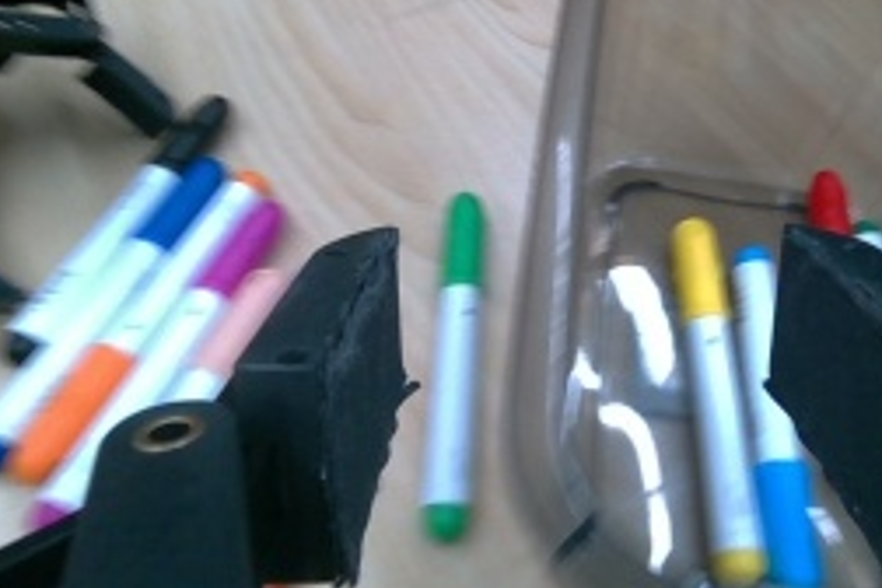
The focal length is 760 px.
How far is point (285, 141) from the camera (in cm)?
33.8
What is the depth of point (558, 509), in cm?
12.6
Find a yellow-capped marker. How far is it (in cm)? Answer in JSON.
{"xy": [733, 533], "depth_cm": 23.4}
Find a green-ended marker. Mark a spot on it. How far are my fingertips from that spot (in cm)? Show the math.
Where the fingertips would meet: pixel (583, 272), depth ≈ 11.2 cm
Green-ended marker: pixel (456, 362), depth ≈ 26.5 cm
Ahead = object depth - fingertip depth = 26.5 - 11.2 = 15.3 cm
Right of the fingertips ≈ -3.2 cm
Down from the fingertips ≈ 4.0 cm
Distance = √(ahead² + right² + down²) = √(15.3² + (-3.2)² + 4.0²) = 16.1 cm
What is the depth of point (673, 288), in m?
0.307
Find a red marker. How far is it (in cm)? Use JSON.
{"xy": [827, 190], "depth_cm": 31.9}
